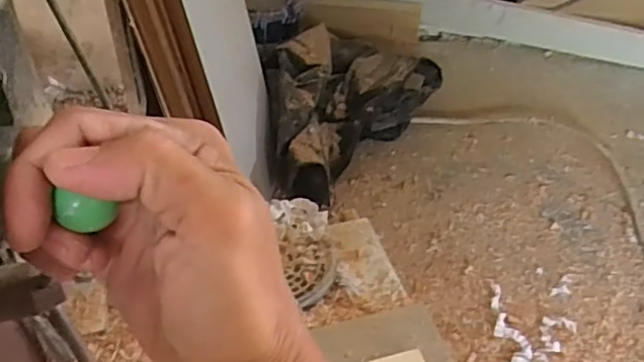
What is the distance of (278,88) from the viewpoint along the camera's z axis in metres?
0.91

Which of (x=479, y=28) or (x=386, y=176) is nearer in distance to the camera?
(x=386, y=176)

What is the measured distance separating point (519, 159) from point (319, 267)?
593 mm

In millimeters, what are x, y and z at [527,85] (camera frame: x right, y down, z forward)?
(400, -187, 1220)

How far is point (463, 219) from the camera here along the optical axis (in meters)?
0.94

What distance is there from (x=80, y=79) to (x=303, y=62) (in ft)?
1.41

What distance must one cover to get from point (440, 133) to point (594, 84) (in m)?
0.38

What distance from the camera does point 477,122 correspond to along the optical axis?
1.11 metres

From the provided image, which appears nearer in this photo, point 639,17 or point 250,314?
point 250,314

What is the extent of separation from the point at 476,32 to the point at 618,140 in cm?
38.3

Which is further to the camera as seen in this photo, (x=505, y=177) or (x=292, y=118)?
(x=505, y=177)

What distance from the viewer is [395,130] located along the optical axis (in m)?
1.08

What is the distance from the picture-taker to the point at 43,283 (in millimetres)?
301

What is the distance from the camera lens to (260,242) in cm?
20.8

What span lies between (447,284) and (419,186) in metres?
0.18

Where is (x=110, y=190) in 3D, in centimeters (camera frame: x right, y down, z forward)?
(-6.7, 0.3, 19.9)

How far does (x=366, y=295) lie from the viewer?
569 mm

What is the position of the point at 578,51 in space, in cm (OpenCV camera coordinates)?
(51.6, -26.1, 125.7)

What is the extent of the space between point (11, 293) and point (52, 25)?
0.86 metres

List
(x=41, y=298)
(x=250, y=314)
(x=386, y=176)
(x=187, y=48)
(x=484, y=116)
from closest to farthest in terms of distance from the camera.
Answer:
(x=250, y=314) < (x=41, y=298) < (x=187, y=48) < (x=386, y=176) < (x=484, y=116)

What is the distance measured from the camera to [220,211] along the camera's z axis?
19.8 cm

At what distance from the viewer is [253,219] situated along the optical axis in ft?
0.67

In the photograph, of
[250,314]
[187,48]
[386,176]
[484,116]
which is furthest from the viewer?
[484,116]
